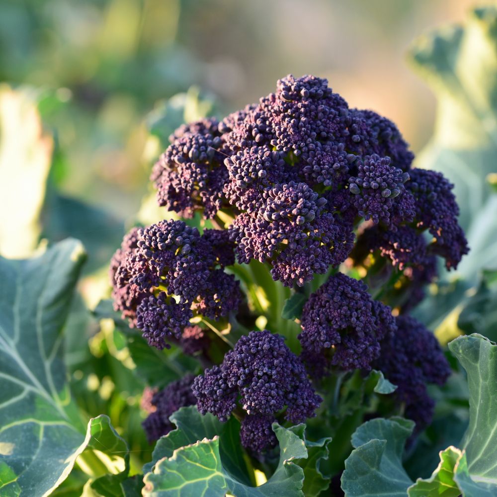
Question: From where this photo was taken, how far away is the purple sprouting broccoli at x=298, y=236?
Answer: 33.9 cm

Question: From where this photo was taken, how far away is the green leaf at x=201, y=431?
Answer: 36.3 cm

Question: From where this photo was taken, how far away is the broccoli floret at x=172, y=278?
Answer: 35.4 cm

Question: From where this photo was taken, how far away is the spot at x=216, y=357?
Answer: 40.1 cm

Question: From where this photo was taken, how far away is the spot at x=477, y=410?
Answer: 35.6 cm

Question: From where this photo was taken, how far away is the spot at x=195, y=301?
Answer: 36.4 cm

